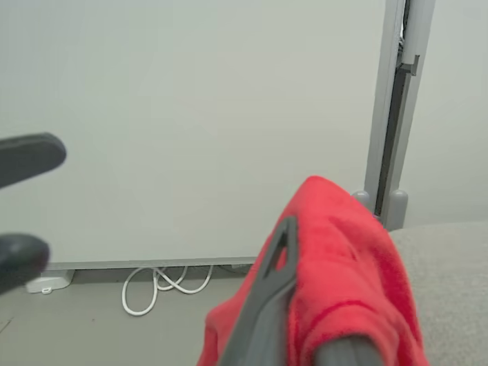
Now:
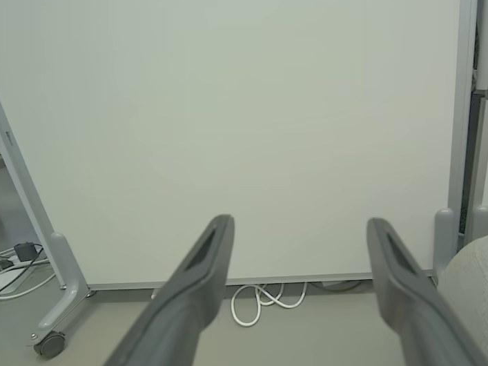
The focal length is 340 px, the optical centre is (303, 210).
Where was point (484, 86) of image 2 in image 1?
[410, 60]
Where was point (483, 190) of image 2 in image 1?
[400, 174]
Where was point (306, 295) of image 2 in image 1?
[211, 279]
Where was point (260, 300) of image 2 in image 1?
[157, 285]
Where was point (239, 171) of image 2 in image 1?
[124, 135]
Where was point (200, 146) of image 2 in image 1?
[72, 100]
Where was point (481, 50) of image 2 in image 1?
[410, 17]
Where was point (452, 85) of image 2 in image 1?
[376, 55]
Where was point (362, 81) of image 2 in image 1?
[275, 38]
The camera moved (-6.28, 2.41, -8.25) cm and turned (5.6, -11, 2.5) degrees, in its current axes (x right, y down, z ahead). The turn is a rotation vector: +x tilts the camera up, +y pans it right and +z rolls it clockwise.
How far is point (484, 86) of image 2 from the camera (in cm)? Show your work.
Same point in image 1: (410, 60)
Lens distortion: small
Without the rotation = (410, 60) rotated by (-5.6, 11, -2.5) degrees = (475, 82)
Disparity in x = 475 - 484 = -9 px, too small to triangulate
Depth ≈ 64.0 cm
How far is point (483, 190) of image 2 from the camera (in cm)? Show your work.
Same point in image 1: (400, 174)
Lens distortion: small
Without the rotation = (400, 174) rotated by (-5.6, 11, -2.5) degrees = (474, 200)
Disparity in y = 200 - 190 = 10 px
Pixels from centre = 200 - 210 = -10 px
Depth = (focal length * move down - pixels from centre * move ahead) / disparity = (340 * 2.41 - (-10) * (-8.25)) / 10 = (819.4 - 82.5) / 10 = 736.9 / 10 = 73.7 cm
